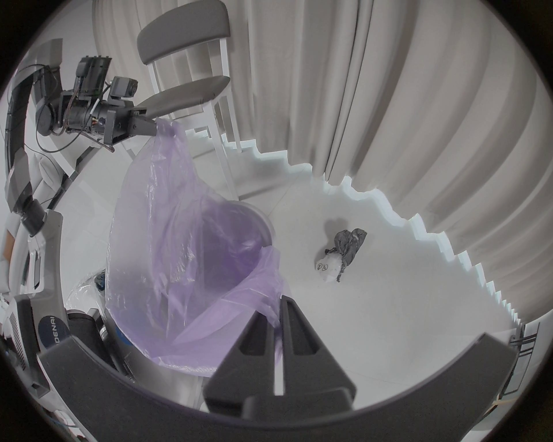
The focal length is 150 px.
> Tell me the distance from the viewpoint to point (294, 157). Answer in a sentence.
The estimated depth of point (294, 157) from the camera is 69.9 centimeters.
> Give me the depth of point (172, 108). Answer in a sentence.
The camera depth at point (172, 108) is 26.6 centimeters.
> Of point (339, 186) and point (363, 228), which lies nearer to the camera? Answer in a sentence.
Comparing point (339, 186) and point (363, 228), the smaller distance from the camera belongs to point (363, 228).
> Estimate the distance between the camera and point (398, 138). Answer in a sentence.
The estimated depth of point (398, 138) from the camera is 38.7 centimeters.
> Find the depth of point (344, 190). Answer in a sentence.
The depth of point (344, 190) is 69.2 centimeters.
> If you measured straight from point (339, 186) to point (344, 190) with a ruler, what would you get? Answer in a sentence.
From point (339, 186) to point (344, 190) it is 3.4 centimeters.
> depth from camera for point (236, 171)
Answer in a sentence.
The range from the camera to point (236, 171) is 76.0 centimeters.
